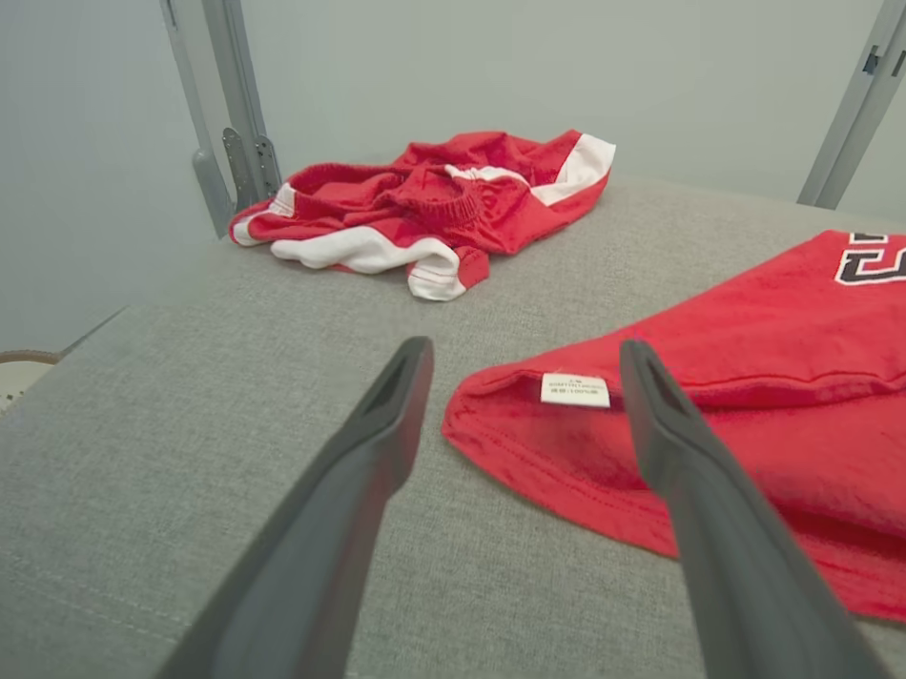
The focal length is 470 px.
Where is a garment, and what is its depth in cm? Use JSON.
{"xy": [476, 194], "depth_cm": 31.9}
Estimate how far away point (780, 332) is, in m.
0.217
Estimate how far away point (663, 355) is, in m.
0.217
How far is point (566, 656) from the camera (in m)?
0.163
